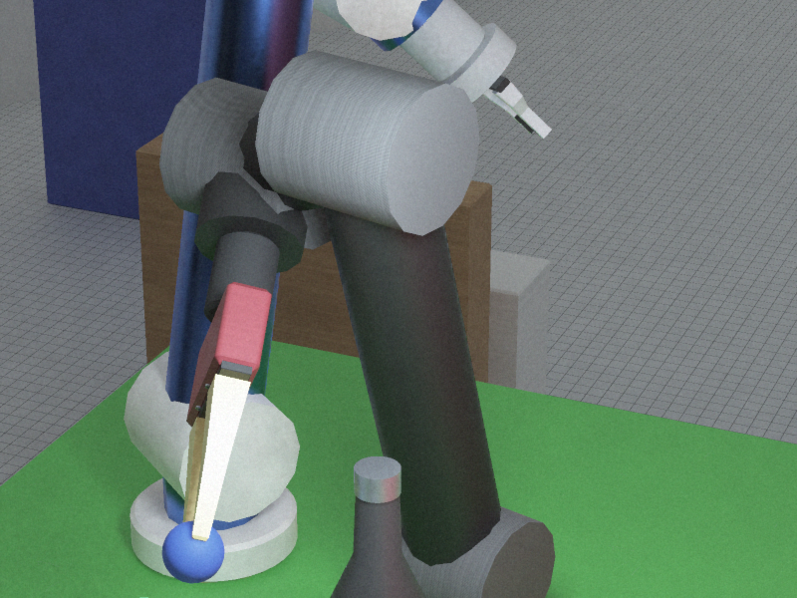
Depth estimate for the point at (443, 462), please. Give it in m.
1.53 meters

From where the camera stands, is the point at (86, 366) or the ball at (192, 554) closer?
the ball at (192, 554)

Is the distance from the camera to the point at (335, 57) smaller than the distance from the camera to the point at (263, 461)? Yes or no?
yes

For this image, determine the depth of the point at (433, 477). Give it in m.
1.54 meters

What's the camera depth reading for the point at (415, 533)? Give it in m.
1.59 meters

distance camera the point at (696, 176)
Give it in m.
4.24 meters

